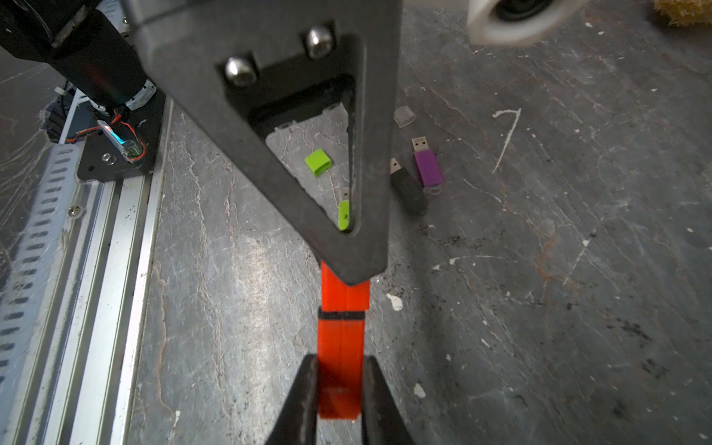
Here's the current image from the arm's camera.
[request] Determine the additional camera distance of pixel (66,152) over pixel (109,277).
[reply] 0.045 meters.
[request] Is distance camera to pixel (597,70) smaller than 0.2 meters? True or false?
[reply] False.
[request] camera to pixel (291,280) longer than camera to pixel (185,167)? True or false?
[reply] False.
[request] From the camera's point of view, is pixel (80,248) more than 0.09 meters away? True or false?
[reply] True.
